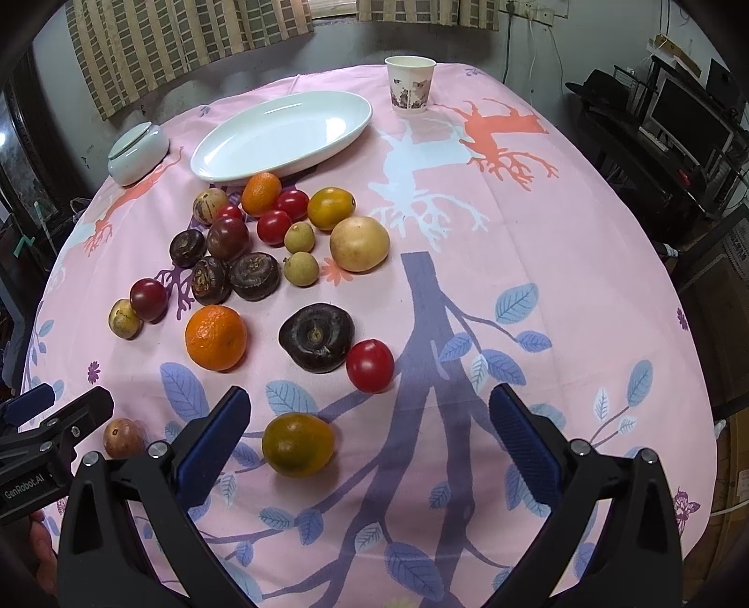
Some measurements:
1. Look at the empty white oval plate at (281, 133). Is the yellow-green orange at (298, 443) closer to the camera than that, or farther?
closer
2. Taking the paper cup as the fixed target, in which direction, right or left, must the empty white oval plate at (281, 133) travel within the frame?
right
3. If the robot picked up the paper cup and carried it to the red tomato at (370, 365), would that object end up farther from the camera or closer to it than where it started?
closer
